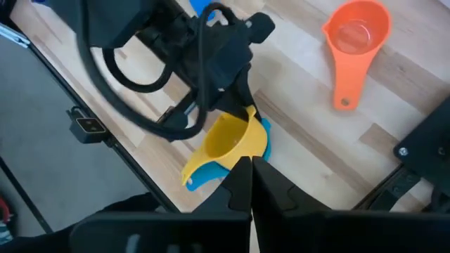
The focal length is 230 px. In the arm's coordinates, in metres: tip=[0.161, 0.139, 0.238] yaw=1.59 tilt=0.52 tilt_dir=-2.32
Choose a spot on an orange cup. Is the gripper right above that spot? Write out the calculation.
Orange cup: pixel (356, 28)
Going straight down, the gripper lands at: (299, 139)
Offset right in the picture ≈ 0.077 m
Offset up in the picture ≈ 0.155 m
Picture right, in the arm's axes = (cos(yaw), sin(yaw)) = (cos(1.59), sin(1.59)) = (-0.019, 1.000)
Picture up, in the arm's axes = (-sin(yaw), cos(yaw)) = (-1.000, -0.019)
Move = offset right × picture right + offset up × picture up = 0.077 × (-0.019, 1.000) + 0.155 × (-1.000, -0.019) = (-0.156, 0.074) m
Goal = tip + move = (0.161, 0.139) + (-0.156, 0.074) = (0.005, 0.213) m
Length of the move = √((-0.156)² + 0.074²) = 0.173 m
Lined up (within 0.02 m)? 0.173 ≥ 0.02, so no
